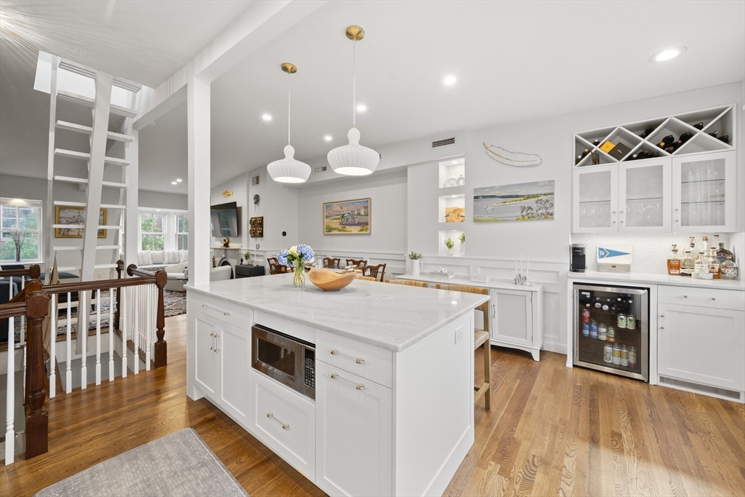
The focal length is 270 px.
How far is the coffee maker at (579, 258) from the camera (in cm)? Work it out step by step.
Endpoints: (578, 243), (578, 272)
True size: about 32.3 cm
Size in pixels = 272 - 243 = 29 px
Distance = focal length * true size / size in pixels = 270 * 32.3 / 29 = 300.7 cm
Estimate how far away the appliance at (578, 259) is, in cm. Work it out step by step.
Endpoints: (578, 243), (578, 272)
True size: about 32.3 cm
Size in pixels = 272 - 243 = 29 px
Distance = focal length * true size / size in pixels = 270 * 32.3 / 29 = 300.7 cm
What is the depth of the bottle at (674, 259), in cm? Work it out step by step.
Endpoints: (674, 244), (674, 275)
True size: about 31.0 cm
Size in pixels = 275 - 244 = 31 px
Distance = focal length * true size / size in pixels = 270 * 31.0 / 31 = 270.0 cm
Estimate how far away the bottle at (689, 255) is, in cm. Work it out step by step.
Endpoints: (694, 236), (684, 275)
True size: about 38.8 cm
Size in pixels = sqrt((694 - 684)^2 + (275 - 236)^2) = 40 px
Distance = focal length * true size / size in pixels = 270 * 38.8 / 40 = 261.9 cm
